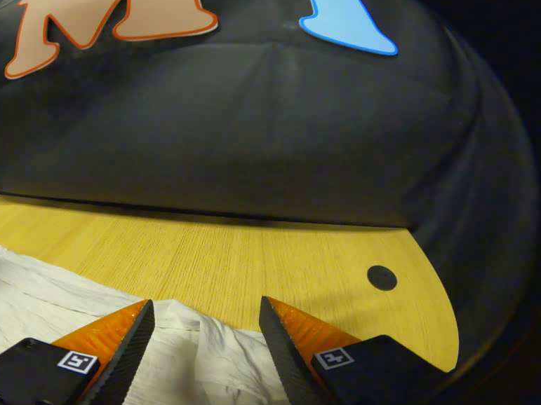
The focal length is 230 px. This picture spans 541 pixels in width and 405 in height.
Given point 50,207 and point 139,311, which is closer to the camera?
point 139,311

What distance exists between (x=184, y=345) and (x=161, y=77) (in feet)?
1.172

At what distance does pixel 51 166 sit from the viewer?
256 mm

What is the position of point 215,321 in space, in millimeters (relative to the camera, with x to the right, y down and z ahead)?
(-49, 142, 200)

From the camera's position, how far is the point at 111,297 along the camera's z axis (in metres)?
0.187

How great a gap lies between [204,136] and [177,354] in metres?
0.293

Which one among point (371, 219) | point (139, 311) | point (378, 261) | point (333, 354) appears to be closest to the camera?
point (333, 354)

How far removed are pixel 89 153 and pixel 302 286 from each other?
393mm

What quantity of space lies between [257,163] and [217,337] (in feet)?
0.816

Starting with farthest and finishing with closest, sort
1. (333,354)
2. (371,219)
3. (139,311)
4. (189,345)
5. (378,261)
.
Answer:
(371,219) → (378,261) → (189,345) → (139,311) → (333,354)

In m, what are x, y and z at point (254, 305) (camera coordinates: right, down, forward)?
(-0.012, 0.136, 0.238)

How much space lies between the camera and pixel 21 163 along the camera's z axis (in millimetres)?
229

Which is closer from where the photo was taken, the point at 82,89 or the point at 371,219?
the point at 82,89

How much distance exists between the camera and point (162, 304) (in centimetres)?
20.2

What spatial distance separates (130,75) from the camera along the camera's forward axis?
8.34 inches

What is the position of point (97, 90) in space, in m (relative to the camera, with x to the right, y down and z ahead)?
(-0.226, -0.190, 0.209)

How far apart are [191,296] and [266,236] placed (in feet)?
0.546

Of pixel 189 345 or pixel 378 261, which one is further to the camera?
pixel 378 261

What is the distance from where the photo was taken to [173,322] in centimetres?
18.2

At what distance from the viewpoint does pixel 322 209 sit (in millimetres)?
367

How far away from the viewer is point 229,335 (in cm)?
18.4

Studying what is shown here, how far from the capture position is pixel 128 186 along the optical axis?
1.008 ft

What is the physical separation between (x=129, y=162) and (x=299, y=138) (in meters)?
0.253
